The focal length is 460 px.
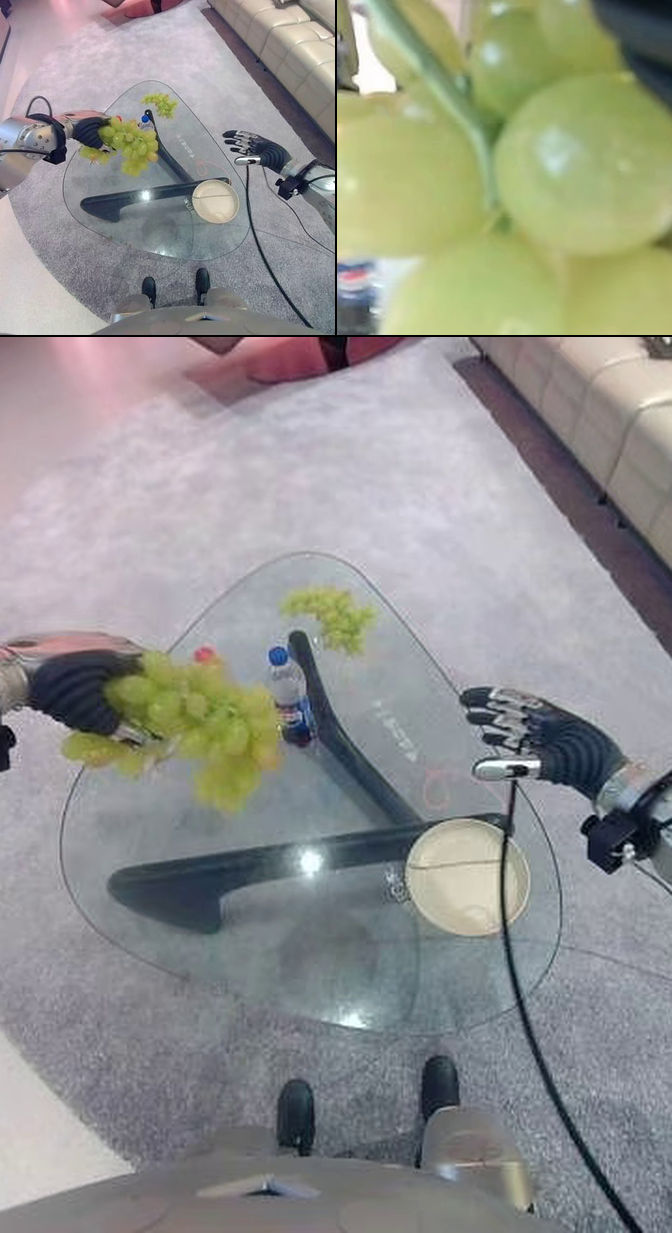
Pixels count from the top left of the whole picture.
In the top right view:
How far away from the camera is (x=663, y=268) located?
7.6 centimetres

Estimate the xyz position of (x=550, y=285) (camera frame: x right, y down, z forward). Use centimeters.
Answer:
(0.8, 2.0, 7.7)

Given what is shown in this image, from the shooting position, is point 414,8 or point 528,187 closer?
point 528,187

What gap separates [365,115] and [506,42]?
3.3cm

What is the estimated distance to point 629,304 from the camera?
7.2 cm

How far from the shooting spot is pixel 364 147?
0.076 meters

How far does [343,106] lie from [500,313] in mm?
58

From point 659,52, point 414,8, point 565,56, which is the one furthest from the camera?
point 414,8

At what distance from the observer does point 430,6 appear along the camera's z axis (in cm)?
12.4

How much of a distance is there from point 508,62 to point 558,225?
0.039 metres

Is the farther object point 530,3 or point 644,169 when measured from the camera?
point 530,3

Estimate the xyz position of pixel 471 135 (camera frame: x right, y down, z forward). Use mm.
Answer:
(-6, -6, 81)

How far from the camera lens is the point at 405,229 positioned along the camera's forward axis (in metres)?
0.076

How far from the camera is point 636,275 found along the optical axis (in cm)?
7.5

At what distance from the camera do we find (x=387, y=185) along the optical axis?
7.5cm

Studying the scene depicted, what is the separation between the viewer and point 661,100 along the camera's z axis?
0.066 m

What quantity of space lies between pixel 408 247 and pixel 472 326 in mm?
18

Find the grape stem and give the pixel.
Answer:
(402, 30)
